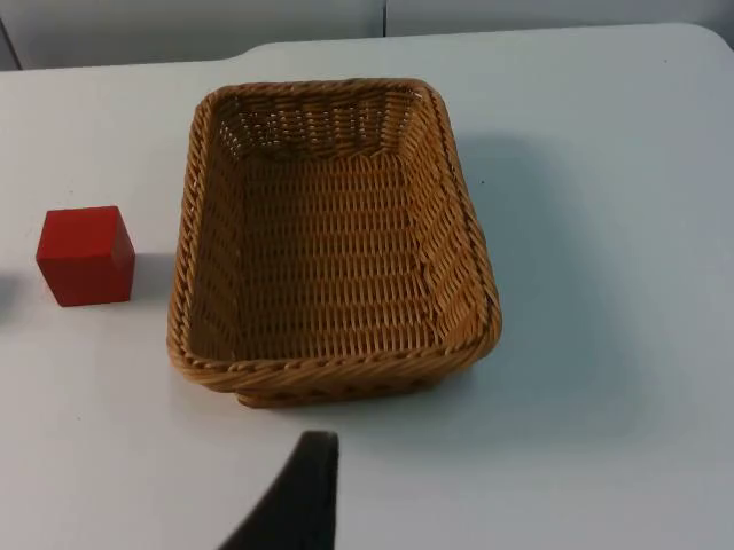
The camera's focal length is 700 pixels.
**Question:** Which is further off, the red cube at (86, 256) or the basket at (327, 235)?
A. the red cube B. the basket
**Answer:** B

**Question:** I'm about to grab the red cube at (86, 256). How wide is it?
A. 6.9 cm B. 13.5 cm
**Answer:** A

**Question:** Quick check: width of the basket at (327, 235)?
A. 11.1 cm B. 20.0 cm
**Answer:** B

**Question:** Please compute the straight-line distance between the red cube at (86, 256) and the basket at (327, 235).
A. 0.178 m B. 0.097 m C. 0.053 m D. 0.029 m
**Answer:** A

